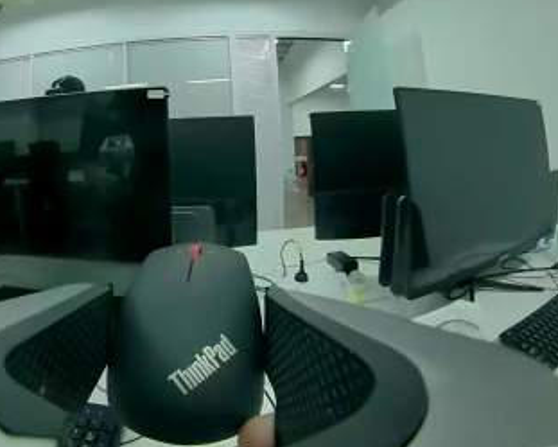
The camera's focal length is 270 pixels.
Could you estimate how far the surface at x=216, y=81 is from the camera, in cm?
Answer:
around 251.5 cm
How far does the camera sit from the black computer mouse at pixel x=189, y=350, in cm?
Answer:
around 7.6 cm
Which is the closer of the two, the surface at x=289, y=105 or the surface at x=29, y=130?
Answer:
the surface at x=29, y=130
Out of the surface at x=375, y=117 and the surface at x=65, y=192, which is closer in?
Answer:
the surface at x=65, y=192
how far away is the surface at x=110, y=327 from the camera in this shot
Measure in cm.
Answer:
around 8.4 cm
